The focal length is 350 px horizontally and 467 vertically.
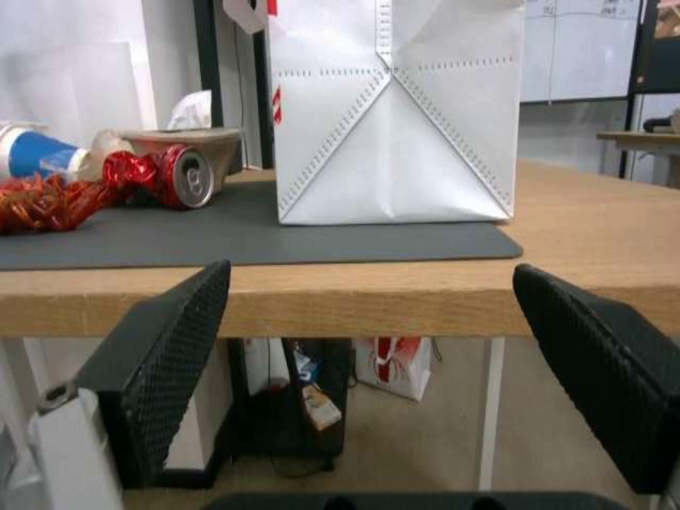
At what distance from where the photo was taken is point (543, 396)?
1361 mm

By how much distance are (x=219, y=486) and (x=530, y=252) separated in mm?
1133

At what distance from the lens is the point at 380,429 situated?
125.5 centimetres

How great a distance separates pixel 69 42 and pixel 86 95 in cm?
9.9

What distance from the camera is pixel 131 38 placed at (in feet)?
2.59

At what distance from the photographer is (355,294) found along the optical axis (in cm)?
18.0

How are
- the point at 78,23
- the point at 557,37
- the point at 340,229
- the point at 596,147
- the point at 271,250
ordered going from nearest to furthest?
1. the point at 271,250
2. the point at 340,229
3. the point at 78,23
4. the point at 557,37
5. the point at 596,147

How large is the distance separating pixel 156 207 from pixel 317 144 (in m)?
0.25

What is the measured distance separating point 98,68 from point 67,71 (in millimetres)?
93

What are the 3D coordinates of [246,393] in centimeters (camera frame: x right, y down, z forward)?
(-32.0, 34.4, 115.5)

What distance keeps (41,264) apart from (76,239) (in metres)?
0.06

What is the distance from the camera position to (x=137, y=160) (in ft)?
1.30

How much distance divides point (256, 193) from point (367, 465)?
0.89m

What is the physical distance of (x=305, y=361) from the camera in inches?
56.49

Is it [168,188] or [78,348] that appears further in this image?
[78,348]

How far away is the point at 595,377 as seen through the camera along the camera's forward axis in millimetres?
84

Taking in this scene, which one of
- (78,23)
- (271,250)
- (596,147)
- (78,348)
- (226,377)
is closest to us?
(271,250)

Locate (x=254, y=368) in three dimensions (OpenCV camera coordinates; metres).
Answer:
(-0.305, 0.293, 1.200)

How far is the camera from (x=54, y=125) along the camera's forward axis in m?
0.84

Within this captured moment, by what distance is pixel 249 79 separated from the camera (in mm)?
1292

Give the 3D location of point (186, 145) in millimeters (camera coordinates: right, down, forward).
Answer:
(-178, -96, 391)

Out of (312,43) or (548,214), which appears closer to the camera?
(312,43)

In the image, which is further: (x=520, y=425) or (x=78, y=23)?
(x=520, y=425)
